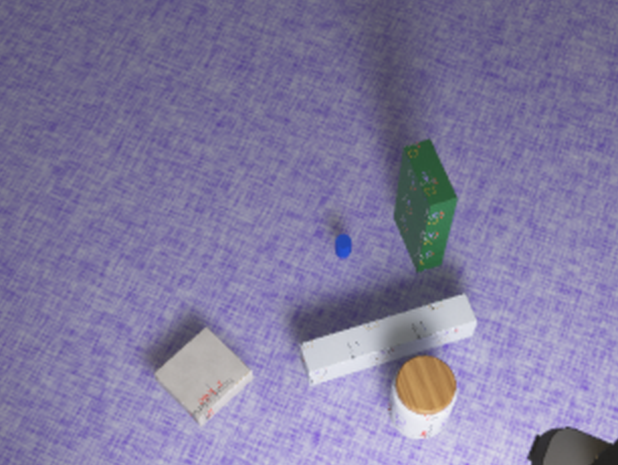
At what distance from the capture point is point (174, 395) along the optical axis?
3.942 ft

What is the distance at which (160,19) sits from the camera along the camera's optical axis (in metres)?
1.490

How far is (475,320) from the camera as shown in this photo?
4.003 feet

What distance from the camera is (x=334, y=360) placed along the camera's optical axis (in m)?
1.198

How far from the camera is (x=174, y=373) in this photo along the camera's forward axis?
1.214 m

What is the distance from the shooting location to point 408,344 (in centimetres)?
121.6

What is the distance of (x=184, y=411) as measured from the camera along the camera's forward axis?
1.221m

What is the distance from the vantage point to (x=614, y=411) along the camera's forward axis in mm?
1218

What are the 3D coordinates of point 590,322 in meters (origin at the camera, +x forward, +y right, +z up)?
(1.270, 0.346, -0.111)

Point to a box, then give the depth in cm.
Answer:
(425,205), 116.6 cm

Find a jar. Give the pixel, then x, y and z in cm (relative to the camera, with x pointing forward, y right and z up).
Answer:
[423,397], at (112.2, 12.5, -18.0)
